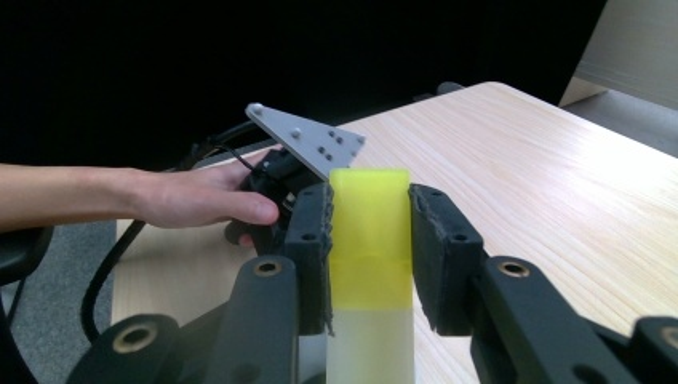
### Along the viewing direction, how far away is point [566, 285]?
Roughly 0.283 metres.

### Tell me the distance from the camera to point [24, 240].
Roughly 0.284 metres.

### Tell me the depth offset from point [205, 220] to point [621, 29].
Roughly 1.110 metres.

